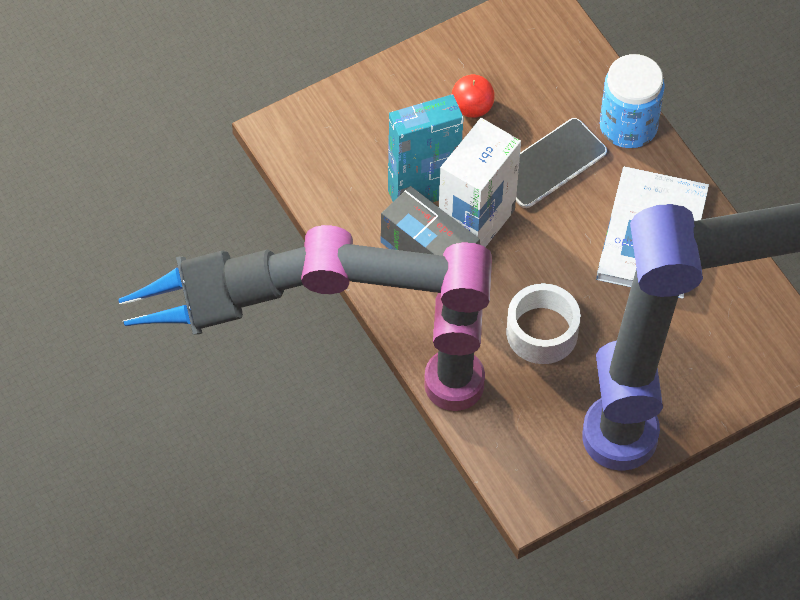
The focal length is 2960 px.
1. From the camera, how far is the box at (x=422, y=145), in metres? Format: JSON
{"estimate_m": 3.91}
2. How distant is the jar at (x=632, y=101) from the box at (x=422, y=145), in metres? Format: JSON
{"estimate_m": 0.30}
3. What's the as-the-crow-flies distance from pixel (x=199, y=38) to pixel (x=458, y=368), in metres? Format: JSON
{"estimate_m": 1.33}
